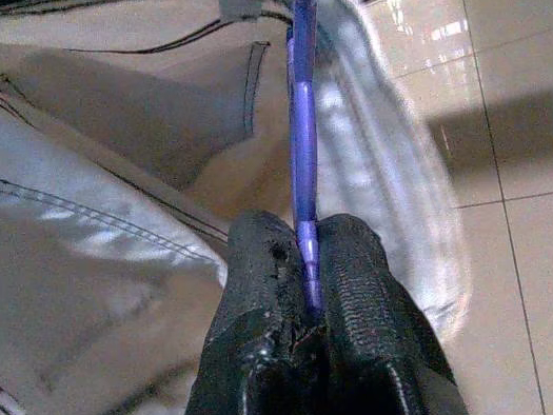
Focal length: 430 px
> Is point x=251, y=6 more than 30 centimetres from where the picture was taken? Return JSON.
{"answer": false}
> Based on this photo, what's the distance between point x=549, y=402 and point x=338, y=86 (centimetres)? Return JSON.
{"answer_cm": 75.0}
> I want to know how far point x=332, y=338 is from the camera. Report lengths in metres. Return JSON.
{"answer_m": 0.063}
